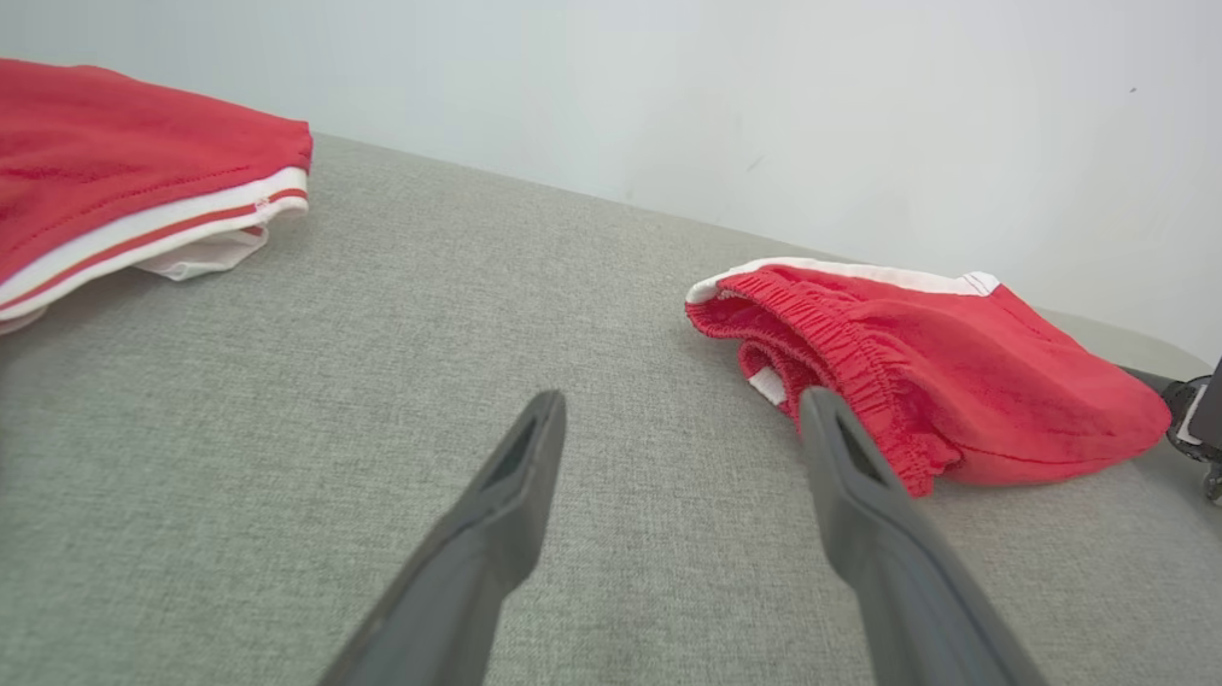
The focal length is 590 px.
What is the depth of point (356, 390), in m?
0.191
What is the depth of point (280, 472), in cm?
16.3
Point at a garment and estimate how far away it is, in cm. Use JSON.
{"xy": [989, 406], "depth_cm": 23.8}
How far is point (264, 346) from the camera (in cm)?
19.4
